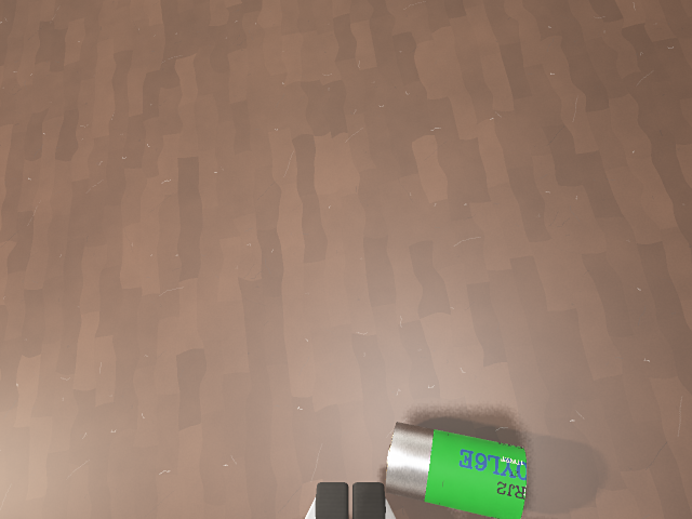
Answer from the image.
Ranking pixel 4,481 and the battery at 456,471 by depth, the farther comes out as pixel 4,481.
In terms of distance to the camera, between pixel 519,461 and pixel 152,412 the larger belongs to pixel 152,412.
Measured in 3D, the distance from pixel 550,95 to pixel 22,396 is fifteen inches.
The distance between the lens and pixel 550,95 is twelve inches.
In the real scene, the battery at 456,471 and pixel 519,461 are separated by one inch, point to point.
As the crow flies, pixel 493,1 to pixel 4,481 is seventeen inches.
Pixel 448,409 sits ten inches from the camera.
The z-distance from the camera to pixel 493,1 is fourteen inches.
